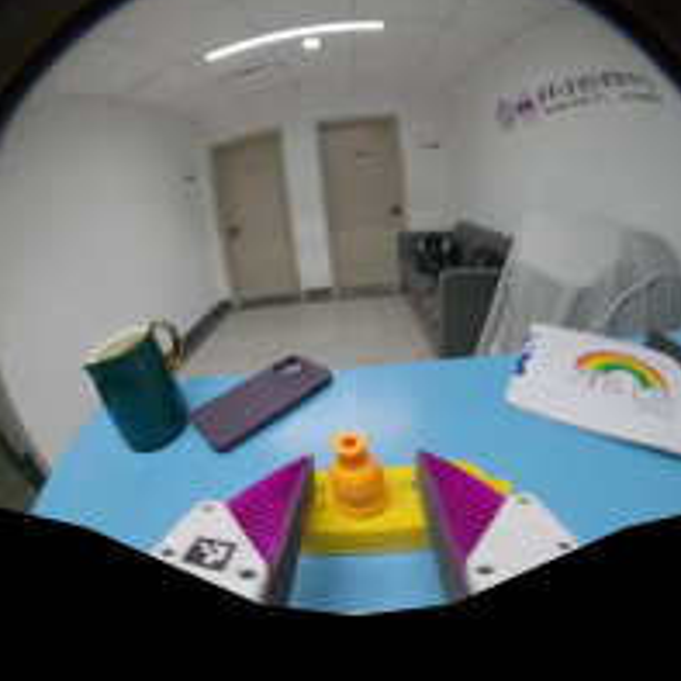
The difference in camera distance, the surface at [375, 181] minus the surface at [440, 347], is 1.4 meters.
The distance between the lens and the surface at [212, 416] is 0.3 meters.
The surface at [205, 184] is at a depth of 3.0 meters.
In terms of distance to the camera, between the surface at [105, 295] and the surface at [371, 409] the larger belongs to the surface at [105, 295].
